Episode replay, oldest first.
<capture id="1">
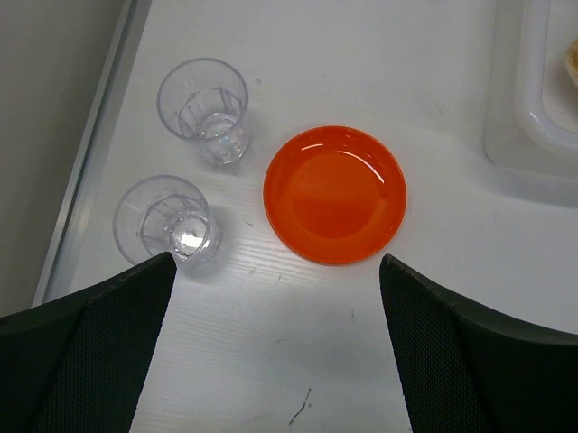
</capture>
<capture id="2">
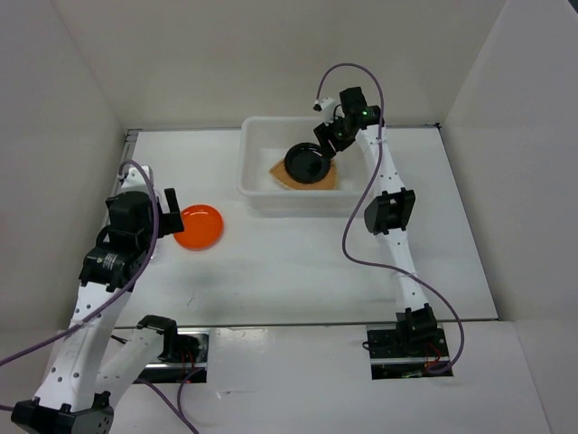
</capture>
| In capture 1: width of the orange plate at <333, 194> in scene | 0.152 meters |
